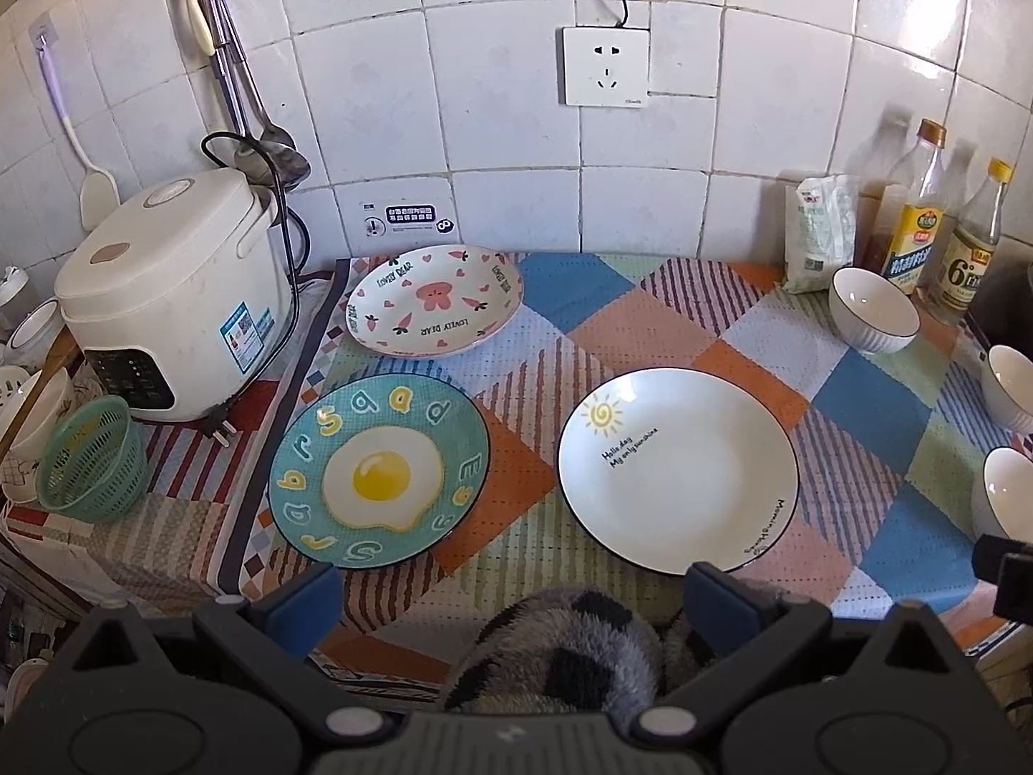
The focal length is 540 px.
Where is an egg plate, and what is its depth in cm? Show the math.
Pixel: (384, 467)
Opposite edges: (283, 534), (474, 406)
Span in the image = sqrt((474 - 283)^2 + (534 - 406)^2) = 230 px
Physical span: about 20.2 cm
Depth = focal length * physical span / span in the image = 540 * 20.2 / 230 = 47.4 cm
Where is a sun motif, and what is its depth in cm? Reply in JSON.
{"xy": [602, 415], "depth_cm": 47.0}
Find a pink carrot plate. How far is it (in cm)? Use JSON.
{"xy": [439, 299], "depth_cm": 61.4}
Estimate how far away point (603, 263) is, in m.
0.629
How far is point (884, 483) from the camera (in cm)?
41.3
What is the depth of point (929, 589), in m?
0.345
